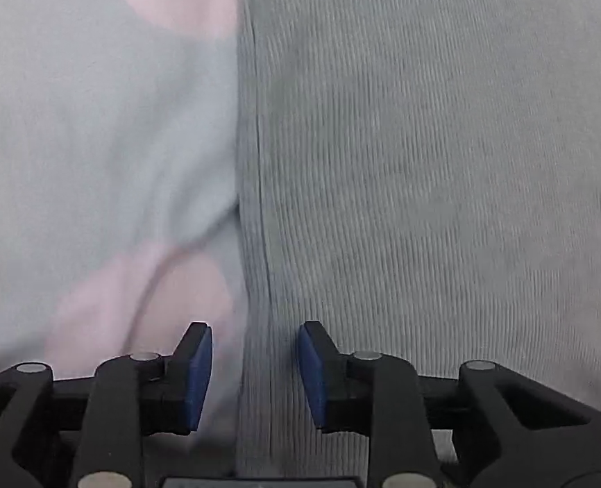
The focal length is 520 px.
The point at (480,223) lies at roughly 0.209m from the camera.
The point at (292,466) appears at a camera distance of 0.168m.
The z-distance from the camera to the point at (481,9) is 0.218m.
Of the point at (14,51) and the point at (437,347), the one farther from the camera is the point at (437,347).
